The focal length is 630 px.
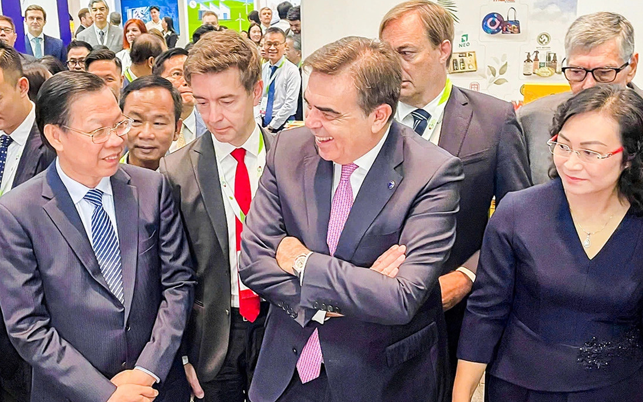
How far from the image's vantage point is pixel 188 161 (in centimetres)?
225

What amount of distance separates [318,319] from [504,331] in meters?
0.62

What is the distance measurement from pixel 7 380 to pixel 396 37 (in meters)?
2.18

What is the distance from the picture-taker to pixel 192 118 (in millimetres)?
4758

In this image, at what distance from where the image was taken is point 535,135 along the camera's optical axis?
8.21 feet

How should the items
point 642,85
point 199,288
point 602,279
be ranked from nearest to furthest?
1. point 602,279
2. point 199,288
3. point 642,85

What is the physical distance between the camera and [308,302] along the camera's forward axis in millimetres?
1745

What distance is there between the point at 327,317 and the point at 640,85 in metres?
3.49

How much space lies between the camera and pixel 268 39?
837cm

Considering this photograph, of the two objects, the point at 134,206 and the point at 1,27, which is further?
the point at 1,27

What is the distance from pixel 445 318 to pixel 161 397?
1.06 meters

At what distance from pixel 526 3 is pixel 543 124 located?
2595 mm

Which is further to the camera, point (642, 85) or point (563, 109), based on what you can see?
point (642, 85)

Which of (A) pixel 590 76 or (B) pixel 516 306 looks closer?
(B) pixel 516 306

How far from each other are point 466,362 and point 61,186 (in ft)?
4.61

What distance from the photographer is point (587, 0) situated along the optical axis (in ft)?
14.8

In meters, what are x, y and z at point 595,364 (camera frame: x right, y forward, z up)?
(0.79, 1.84, -0.47)

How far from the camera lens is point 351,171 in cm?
192

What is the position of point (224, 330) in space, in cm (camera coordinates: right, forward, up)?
(-34, 220, -45)

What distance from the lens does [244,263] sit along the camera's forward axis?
1.92 meters

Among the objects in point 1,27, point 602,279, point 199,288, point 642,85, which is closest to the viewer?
point 602,279

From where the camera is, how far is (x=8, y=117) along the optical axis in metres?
2.69

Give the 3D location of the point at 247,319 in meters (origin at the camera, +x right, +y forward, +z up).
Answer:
(-0.26, 2.24, -0.42)
